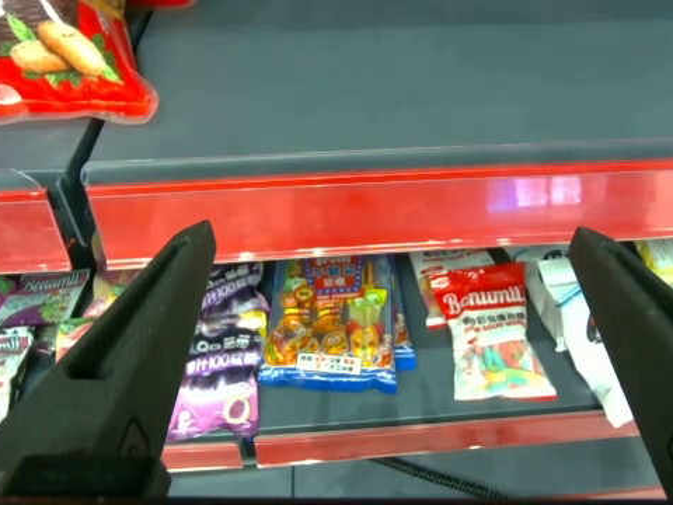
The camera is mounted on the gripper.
Question: From the camera's point of view, which is nearer: the shelf at [446, 204] or the surface at [389, 396]?
Answer: The shelf at [446, 204].

Question: Looking at this photo, what's the depth of the surface at [267, 194]? A rough figure will do. Write numbers in words.
Answer: Twenty-one centimetres.

Question: Can you estimate how far the shelf at [446, 204] is from the surface at [309, 121]? A rough figure will do. Write numbers in words.
Answer: Eight centimetres.

Question: Roughly how far is the surface at [267, 194] from the surface at [550, 69] in the actual scene? A rough figure will do. Write numbers in words.
Answer: Eighteen centimetres.

Question: Straight-line distance, the surface at [265, 114] to the surface at [389, 396]? A rough figure will do. Write numbers in words.
Answer: Twenty-two centimetres.

Question: How far is the surface at [56, 404] to the surface at [268, 69]? A rough figure will do. Write numbers in words.
Answer: Twenty-three centimetres.

Question: Would you say the surface at [268, 69] sits under 60 centimetres away from the camera?
Answer: Yes.

